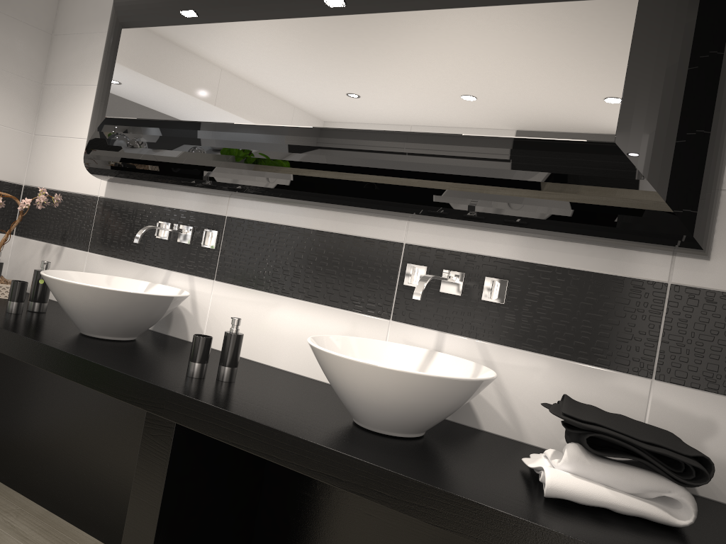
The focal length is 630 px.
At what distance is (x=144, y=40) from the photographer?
266 cm

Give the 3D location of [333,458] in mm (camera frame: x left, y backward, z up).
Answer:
(71, -1522, -502)

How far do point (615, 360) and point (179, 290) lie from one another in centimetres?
175

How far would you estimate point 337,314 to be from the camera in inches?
92.1

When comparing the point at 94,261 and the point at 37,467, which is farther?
the point at 94,261

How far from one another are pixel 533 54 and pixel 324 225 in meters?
1.00

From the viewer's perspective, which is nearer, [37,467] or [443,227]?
[443,227]

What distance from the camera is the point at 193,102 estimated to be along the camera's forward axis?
2.47 metres

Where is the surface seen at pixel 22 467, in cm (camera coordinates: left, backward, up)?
(156, -287, -99)

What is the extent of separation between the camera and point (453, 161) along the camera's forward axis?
1.90 m

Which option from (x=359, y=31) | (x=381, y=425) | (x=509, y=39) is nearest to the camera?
(x=381, y=425)

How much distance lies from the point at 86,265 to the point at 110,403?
0.80 meters

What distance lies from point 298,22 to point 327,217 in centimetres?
71

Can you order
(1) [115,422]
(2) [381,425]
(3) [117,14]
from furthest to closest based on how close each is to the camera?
(3) [117,14] > (1) [115,422] > (2) [381,425]

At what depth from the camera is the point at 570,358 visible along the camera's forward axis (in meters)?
1.91

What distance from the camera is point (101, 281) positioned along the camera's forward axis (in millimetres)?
2697

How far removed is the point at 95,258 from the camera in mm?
3064

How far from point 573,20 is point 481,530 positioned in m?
1.35

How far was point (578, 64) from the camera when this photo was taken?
1.73 m

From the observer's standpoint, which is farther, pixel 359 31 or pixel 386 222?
pixel 386 222

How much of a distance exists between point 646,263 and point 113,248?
2336mm

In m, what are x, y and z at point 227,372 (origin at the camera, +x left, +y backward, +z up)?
(0.44, -2.05, -0.40)

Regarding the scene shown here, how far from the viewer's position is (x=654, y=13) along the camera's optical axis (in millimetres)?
1651
